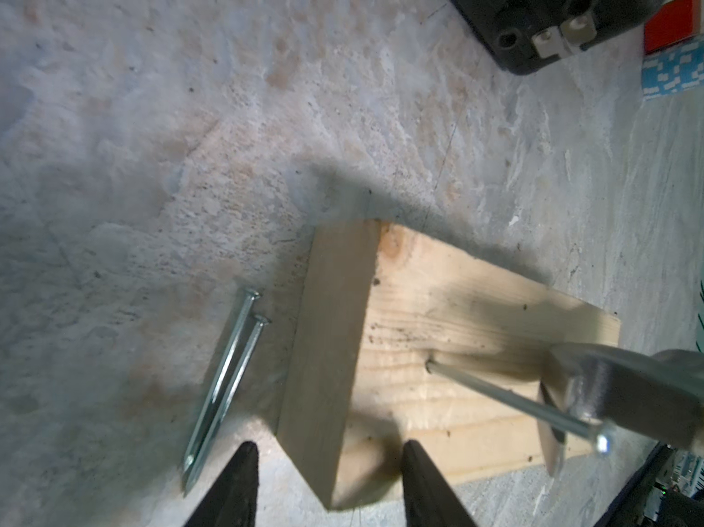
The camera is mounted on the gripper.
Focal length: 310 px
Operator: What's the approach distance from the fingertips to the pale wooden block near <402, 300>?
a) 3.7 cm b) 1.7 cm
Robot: b
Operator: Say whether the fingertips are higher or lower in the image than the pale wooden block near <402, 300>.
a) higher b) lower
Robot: b
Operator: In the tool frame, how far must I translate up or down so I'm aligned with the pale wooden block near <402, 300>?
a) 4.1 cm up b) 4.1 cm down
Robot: a
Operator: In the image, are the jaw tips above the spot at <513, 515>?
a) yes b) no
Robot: a
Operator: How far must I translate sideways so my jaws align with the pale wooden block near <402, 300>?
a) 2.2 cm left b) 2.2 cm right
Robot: b
